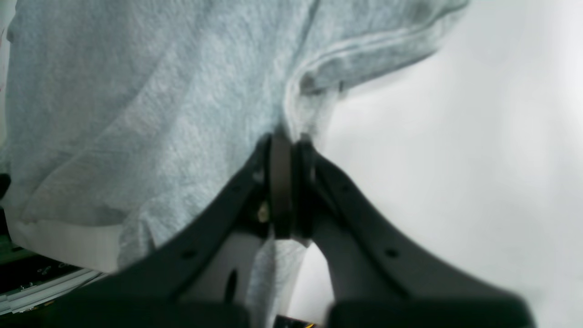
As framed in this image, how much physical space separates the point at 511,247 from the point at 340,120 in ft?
0.31

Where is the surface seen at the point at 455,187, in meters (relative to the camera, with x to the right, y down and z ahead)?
(0.074, 0.011, 0.113)

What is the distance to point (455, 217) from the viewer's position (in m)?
0.12

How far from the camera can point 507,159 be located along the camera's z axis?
0.339ft

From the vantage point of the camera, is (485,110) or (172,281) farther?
(485,110)

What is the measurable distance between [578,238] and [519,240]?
19 mm

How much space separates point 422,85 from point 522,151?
4.8 centimetres

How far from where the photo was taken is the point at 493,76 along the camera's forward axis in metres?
0.10

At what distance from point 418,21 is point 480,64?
0.03 metres

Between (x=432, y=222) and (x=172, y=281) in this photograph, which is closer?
(x=172, y=281)

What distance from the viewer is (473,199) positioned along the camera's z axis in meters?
0.11

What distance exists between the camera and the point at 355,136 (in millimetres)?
132

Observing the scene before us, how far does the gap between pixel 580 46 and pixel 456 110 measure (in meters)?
0.04

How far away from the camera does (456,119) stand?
0.362 feet

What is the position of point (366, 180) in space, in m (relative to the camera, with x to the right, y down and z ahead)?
(0.039, 0.008, 0.133)

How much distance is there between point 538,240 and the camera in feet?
0.33

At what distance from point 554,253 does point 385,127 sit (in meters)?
0.09

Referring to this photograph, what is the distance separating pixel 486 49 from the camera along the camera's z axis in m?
0.10

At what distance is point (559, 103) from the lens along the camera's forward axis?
93mm

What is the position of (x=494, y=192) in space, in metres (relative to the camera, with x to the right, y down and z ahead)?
(0.087, 0.012, 0.107)

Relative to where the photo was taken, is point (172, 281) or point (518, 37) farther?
point (518, 37)
